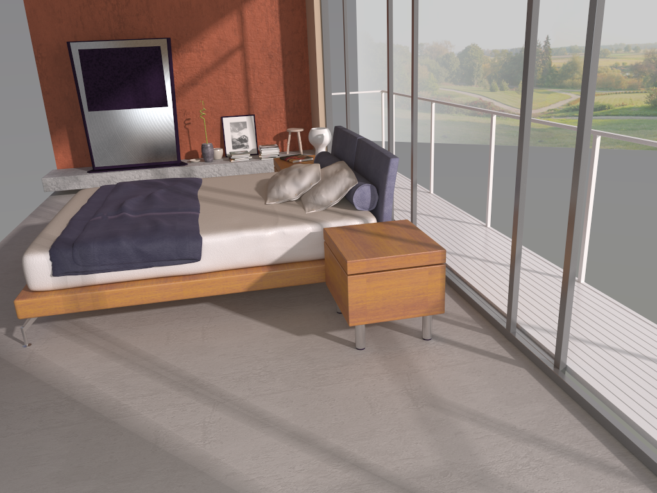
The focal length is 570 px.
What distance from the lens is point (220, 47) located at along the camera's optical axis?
7569 millimetres

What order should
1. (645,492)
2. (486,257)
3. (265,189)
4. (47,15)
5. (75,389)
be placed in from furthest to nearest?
(47,15), (265,189), (486,257), (75,389), (645,492)

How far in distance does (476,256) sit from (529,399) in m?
1.78

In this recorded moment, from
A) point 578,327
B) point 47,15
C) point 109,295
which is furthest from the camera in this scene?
point 47,15

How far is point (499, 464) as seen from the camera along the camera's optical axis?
2.32m

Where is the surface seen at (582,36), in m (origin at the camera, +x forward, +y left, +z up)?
(20.58, -9.18, 7.60)

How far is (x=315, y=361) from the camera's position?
124 inches

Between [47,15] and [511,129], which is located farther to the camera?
[511,129]

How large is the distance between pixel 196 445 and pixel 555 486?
4.91ft

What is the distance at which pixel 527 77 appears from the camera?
2.80m

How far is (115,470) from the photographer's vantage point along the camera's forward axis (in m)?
2.39

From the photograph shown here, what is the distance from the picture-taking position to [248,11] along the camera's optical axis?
7.51m

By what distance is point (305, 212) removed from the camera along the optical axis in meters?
3.93

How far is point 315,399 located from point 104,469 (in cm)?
99

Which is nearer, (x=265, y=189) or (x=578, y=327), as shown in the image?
(x=578, y=327)

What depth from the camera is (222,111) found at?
7.83 m

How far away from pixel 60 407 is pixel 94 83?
5255 millimetres

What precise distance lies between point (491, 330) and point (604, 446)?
3.52 feet

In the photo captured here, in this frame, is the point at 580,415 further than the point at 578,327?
No

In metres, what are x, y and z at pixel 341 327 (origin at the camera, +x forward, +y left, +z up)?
(3.53, -0.08, -0.50)

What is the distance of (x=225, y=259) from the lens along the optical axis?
3620 mm

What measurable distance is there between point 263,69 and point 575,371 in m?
6.19

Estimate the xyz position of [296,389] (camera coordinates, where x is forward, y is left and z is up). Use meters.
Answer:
(2.90, 0.16, -0.73)
